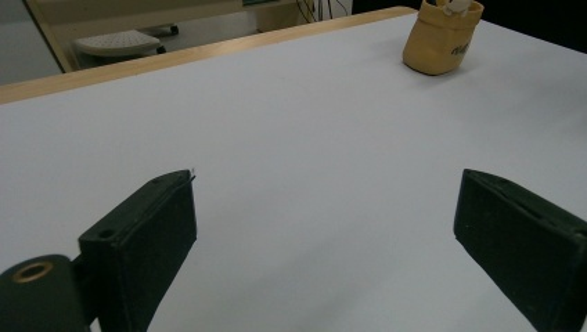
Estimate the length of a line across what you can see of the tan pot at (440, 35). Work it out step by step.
Actual size ≈ 7.2 cm
Opposite edges: (414, 23), (468, 44)
Apparent size = √((468 - 414)² + (44 - 23)²) = 58 px
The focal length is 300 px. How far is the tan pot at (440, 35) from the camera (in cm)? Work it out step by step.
Depth = focal length × actual size / apparent size = 300 × 7.2 / 58 = 37.2 cm
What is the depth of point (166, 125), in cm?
30.0
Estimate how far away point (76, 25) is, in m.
1.155
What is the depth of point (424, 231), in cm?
21.6
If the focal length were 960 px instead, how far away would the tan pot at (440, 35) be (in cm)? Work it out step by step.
Depth = focal length × actual size / apparent size = 960 × 7.2 / 58 = 119.2 cm
